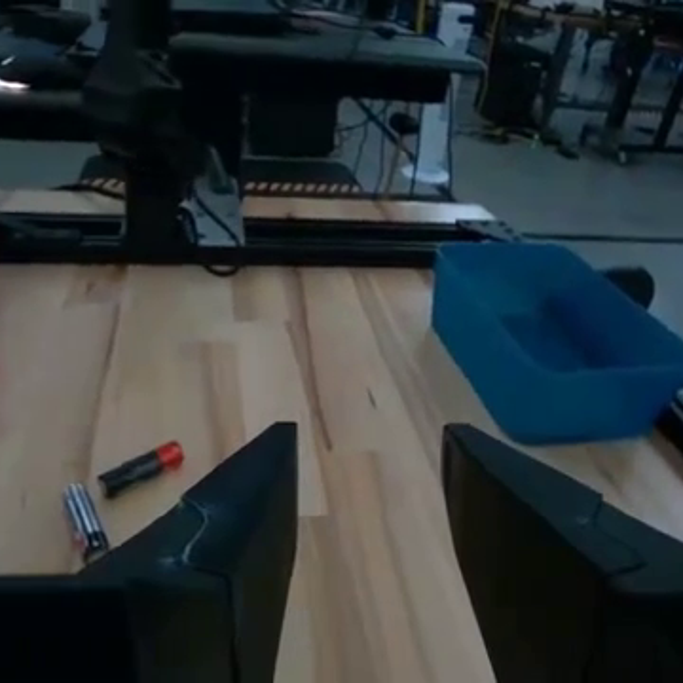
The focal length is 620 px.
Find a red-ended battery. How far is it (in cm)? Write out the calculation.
Pixel: (141, 467)
Edge pixels: (103, 486), (180, 450)
Size in the image = √((180 − 103)² + (486 − 450)²) = 85 px
Actual size ≈ 4.7 cm
Distance = focal length × actual size ÷ size in the image = 620 × 4.7 ÷ 85 = 34.3 cm
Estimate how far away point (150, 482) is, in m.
0.35
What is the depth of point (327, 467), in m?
0.37
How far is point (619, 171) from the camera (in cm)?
392.7
